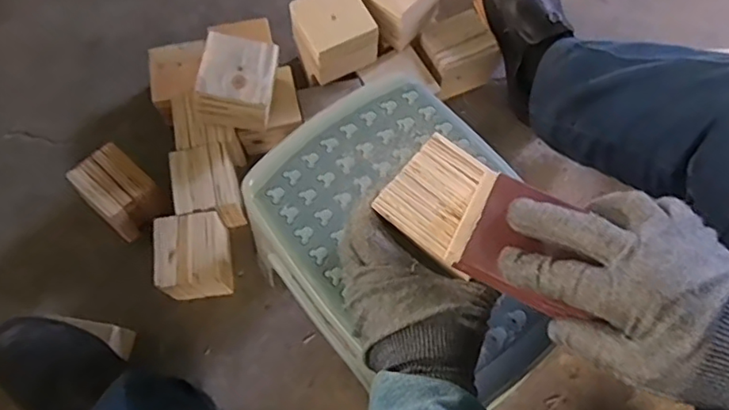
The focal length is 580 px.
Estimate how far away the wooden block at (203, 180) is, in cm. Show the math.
Opposite edges: (213, 142), (232, 228)
True span ≈ 12.4 cm
Span in pixels = √((232 - 213)² + (228 - 142)²) = 88 px
Depth = focal length × true span / span in pixels = 580 × 12.4 / 88 = 81.7 cm
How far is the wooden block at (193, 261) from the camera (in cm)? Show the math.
Opposite edges: (193, 213), (193, 299)
True span ≈ 11.9 cm
Span in pixels = 299 - 213 = 86 px
Depth = focal length × true span / span in pixels = 580 × 11.9 / 86 = 80.3 cm
